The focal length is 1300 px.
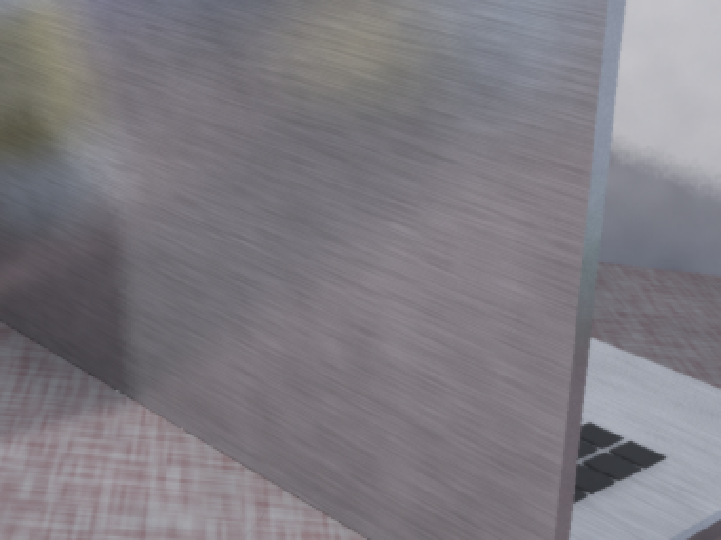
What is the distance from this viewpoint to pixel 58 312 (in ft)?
1.766

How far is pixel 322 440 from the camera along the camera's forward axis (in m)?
0.443

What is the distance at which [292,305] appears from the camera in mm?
430

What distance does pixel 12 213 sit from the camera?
0.538 metres

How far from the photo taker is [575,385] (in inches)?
14.25

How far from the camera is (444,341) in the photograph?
1.270ft

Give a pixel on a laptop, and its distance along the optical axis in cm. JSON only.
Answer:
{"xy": [320, 198], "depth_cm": 40.4}

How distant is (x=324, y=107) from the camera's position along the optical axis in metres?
0.389

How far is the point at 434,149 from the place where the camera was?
365 millimetres
